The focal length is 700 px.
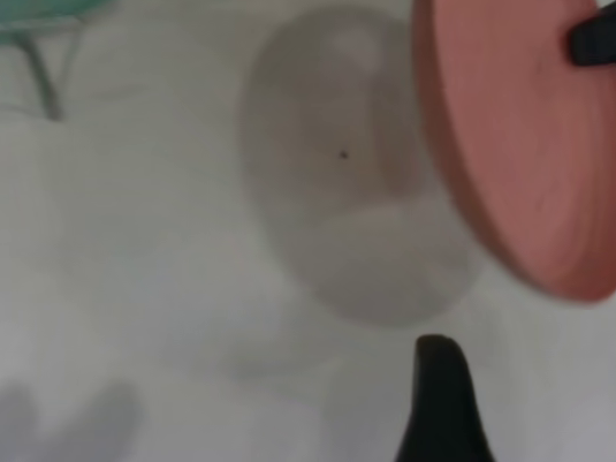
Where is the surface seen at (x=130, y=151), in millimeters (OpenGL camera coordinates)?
(-90, 41, -364)

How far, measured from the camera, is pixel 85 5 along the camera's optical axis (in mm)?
333

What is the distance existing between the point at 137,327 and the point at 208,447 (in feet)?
0.22

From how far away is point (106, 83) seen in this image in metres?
0.37

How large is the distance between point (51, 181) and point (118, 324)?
0.07m

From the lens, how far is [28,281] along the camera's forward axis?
0.33 m

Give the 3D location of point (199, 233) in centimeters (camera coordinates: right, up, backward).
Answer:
(-5.7, -0.1, -37.2)

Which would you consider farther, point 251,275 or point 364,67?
point 364,67

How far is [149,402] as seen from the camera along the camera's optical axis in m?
0.34

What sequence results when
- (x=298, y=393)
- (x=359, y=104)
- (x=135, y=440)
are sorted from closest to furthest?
1. (x=135, y=440)
2. (x=298, y=393)
3. (x=359, y=104)

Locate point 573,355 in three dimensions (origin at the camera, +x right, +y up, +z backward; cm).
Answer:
(18.7, -8.8, -49.5)

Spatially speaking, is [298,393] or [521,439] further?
[521,439]

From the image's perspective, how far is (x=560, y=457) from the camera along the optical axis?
466 mm

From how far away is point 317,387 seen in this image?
1.265 ft

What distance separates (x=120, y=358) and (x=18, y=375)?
0.04 meters

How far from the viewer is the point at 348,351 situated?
0.40 meters

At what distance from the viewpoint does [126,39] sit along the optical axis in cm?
37.7

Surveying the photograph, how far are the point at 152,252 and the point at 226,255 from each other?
0.130ft

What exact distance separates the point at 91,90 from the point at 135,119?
0.03 m

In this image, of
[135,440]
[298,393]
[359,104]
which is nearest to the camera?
[135,440]

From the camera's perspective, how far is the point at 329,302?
15.85 inches

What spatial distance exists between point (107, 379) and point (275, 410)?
8.9 centimetres

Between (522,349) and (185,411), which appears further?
(522,349)
